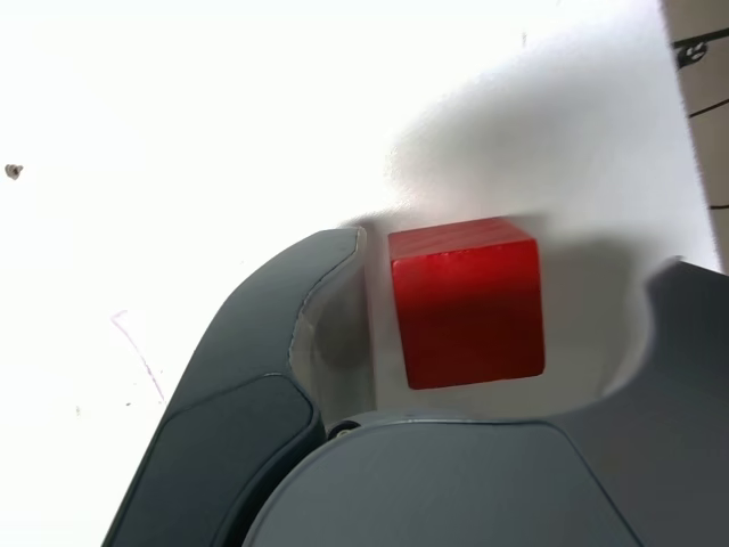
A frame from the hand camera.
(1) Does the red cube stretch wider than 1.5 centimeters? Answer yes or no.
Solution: Yes
